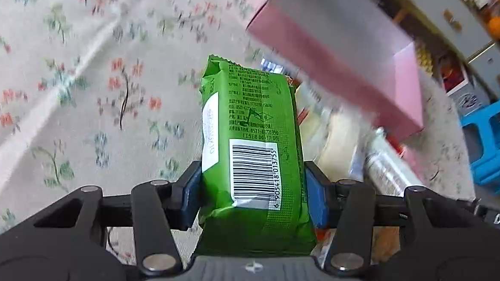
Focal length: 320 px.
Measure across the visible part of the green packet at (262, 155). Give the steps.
True span: about 4.3 cm
Opposite edges: (202, 154), (302, 157)
Span in pixels = sqrt((302 - 202)^2 + (157 - 154)^2) = 100 px
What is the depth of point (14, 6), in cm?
20.6
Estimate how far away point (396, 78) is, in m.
0.455
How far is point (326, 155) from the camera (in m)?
0.259
